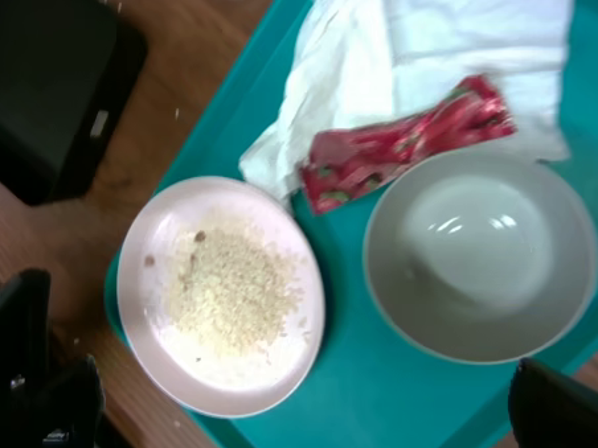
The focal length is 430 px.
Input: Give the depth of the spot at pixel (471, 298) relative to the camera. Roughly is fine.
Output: 27 cm
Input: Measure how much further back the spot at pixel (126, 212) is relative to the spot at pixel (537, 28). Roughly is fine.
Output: 14 cm
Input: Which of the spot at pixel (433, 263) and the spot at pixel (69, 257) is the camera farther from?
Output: The spot at pixel (69, 257)
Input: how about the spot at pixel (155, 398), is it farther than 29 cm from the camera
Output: Yes
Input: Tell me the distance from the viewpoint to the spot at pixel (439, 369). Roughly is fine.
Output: 29 cm
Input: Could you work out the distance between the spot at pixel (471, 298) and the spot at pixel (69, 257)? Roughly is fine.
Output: 36 cm
